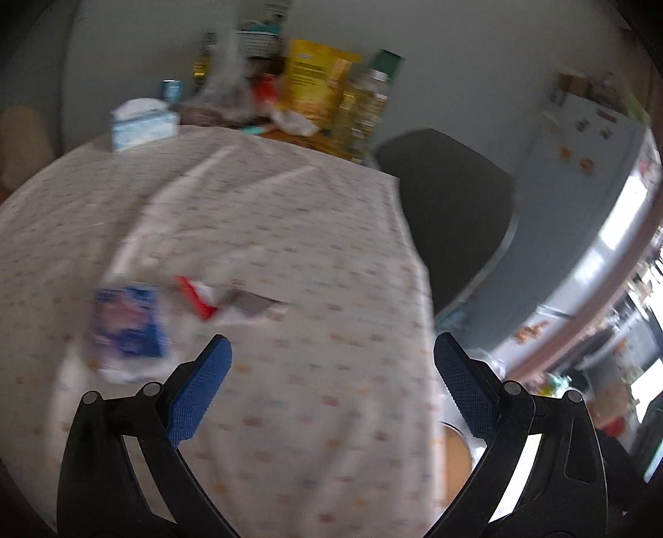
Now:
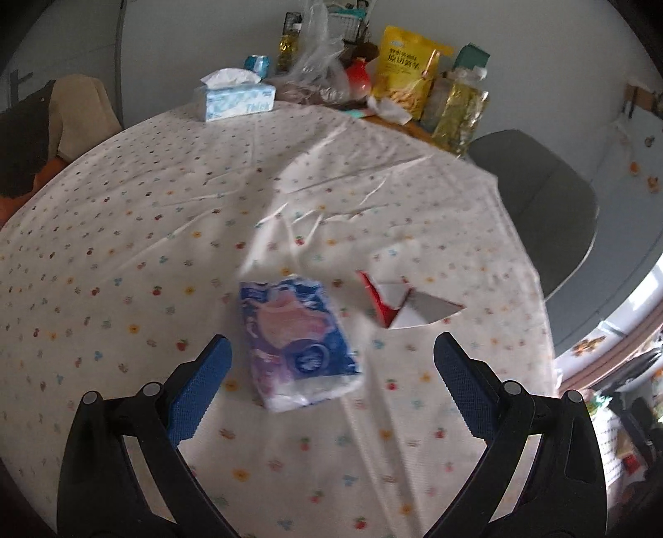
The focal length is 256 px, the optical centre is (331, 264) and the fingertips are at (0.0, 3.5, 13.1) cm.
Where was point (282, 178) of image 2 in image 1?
[154, 203]
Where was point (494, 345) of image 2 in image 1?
[336, 341]
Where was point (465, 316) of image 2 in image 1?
[299, 313]
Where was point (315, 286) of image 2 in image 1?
[152, 290]
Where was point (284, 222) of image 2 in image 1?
[147, 241]
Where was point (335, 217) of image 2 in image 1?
[189, 232]
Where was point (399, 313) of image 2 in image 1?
[225, 311]
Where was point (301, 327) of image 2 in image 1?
[126, 319]
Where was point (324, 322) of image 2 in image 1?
[143, 316]
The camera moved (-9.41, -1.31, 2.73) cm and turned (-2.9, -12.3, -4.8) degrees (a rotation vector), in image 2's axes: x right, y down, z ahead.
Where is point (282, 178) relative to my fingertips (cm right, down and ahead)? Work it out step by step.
Same point in image 1: (154, 203)
Lens distortion: too large to triangulate
Estimated depth ~ 24.1 cm
Right of the camera ~ -4.8 cm
Down from the camera ~ -8.5 cm
From the fingertips = (right, down, depth) - fingertips = (-4.8, -8.5, 24.1) - (0.0, 3.5, 13.1) = (-4.8, -12.0, 11.0) cm
Between the fingers? no
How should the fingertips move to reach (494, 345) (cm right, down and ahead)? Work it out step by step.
Same point in image 1: (336, 341)
Lens distortion: too large to triangulate
Estimated depth ~ 17.3 cm
Right of the camera ~ 13.6 cm
Down from the camera ~ 6.8 cm
From the fingertips = (right, down, depth) - fingertips = (13.6, 6.8, 17.3) - (0.0, 3.5, 13.1) = (13.6, 3.3, 4.2) cm
Between the fingers? no
